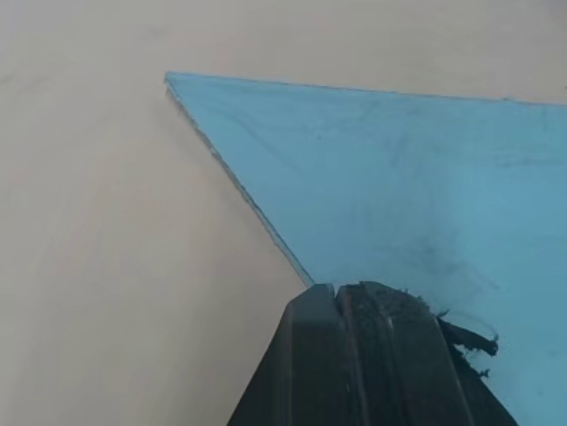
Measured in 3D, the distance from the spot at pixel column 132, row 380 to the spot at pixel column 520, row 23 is 117 millimetres.
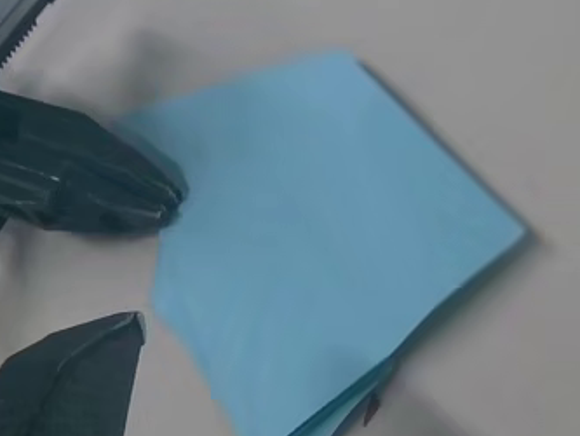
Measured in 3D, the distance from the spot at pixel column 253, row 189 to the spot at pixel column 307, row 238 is 27 millimetres.
